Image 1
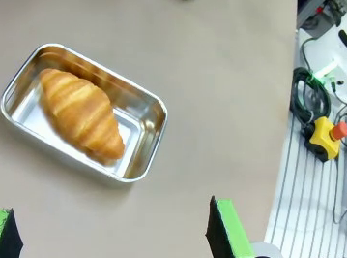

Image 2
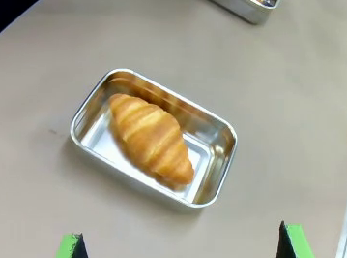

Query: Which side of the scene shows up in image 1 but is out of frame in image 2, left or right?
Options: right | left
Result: right
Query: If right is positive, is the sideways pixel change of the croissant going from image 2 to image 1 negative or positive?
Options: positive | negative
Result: negative
